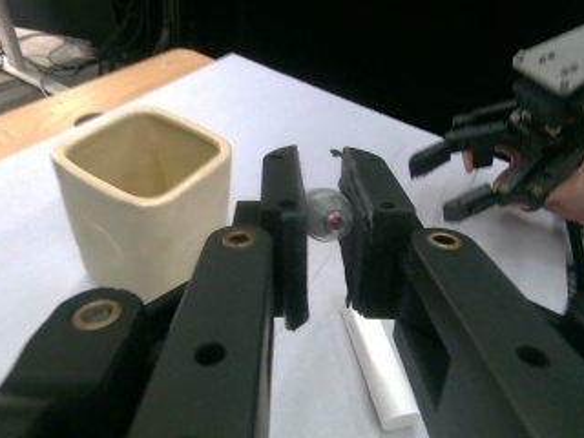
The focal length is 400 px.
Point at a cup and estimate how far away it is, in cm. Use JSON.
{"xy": [139, 163], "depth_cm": 28.3}
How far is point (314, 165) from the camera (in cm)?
43.6
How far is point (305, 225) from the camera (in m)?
0.084
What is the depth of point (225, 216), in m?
0.271
